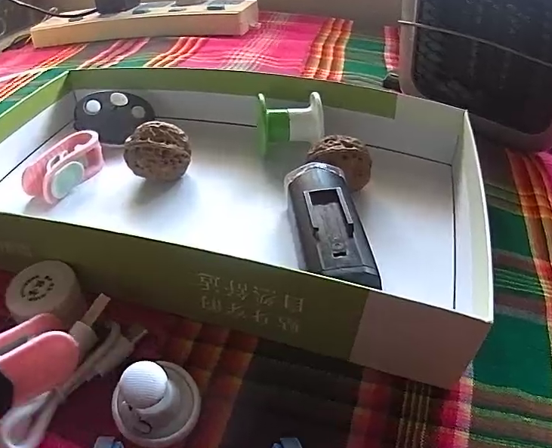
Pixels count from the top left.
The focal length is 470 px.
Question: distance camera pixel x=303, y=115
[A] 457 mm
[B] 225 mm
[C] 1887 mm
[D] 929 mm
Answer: B

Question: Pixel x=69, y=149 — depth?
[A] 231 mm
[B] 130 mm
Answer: A

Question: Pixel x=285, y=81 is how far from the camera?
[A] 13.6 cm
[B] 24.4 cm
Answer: B

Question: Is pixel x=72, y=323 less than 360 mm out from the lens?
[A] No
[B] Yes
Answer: B

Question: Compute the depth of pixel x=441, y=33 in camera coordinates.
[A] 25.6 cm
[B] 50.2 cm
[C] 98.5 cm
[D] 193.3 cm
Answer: A

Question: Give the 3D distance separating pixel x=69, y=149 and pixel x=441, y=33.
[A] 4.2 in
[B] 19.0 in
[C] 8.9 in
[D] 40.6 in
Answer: C

